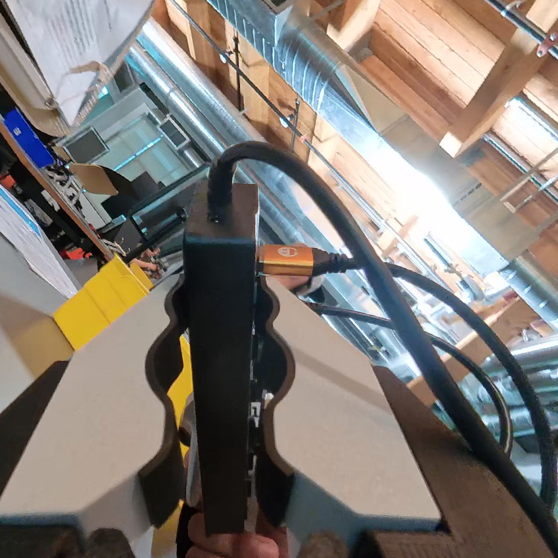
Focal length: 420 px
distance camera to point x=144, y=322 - 4.0 inches.
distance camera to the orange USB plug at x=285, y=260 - 5.9 inches.
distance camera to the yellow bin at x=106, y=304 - 17.7 inches.
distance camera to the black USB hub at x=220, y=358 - 5.1 inches.
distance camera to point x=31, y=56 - 13.0 inches.
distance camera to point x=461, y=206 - 114.7 inches.
